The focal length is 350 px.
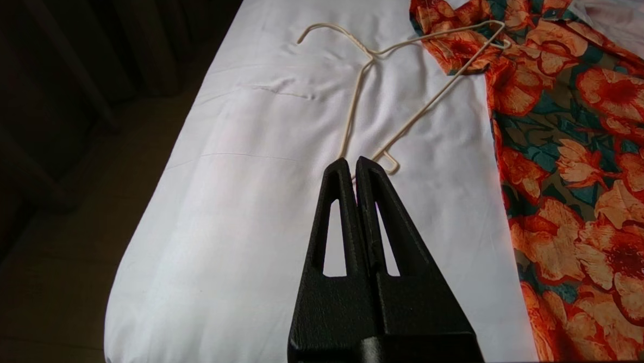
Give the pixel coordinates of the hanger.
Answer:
(386,88)

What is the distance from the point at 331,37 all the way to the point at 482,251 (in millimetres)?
349

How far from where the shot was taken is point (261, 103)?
1.313 feet

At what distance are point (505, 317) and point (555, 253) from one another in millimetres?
85

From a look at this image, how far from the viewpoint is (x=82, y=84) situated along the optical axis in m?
0.895

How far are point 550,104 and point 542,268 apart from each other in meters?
0.243

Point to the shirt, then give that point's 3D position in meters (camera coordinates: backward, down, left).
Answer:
(582, 148), at (-0.398, -0.038, -0.297)

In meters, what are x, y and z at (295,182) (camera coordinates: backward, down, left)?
(-0.340, 0.001, 0.026)

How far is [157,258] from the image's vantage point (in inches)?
10.96

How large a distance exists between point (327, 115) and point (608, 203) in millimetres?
306

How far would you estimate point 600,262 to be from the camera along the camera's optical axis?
0.316 m

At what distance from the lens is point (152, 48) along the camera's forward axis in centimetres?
106.6

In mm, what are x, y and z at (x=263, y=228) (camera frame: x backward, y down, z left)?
(-304, 41, 51)

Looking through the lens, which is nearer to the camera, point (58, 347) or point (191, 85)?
point (58, 347)

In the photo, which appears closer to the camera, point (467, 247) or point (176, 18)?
point (467, 247)

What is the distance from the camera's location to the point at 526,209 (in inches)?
13.53

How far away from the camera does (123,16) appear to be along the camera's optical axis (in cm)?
98.6

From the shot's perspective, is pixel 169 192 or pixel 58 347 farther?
pixel 58 347

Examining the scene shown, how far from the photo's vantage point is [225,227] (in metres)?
0.300
